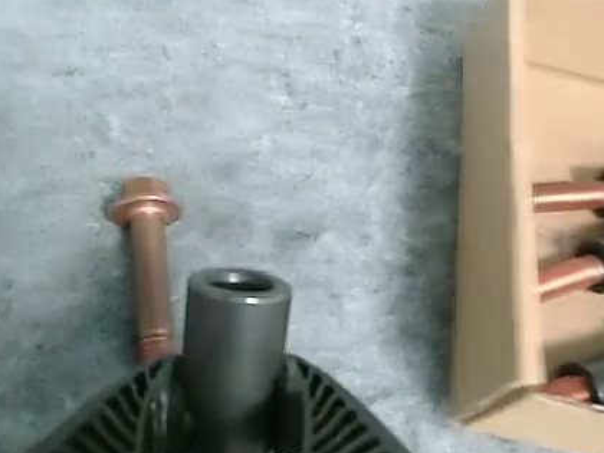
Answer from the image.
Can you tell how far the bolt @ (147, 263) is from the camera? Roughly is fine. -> 173mm
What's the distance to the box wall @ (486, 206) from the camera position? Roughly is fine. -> 191mm
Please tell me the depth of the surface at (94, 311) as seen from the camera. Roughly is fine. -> 172mm
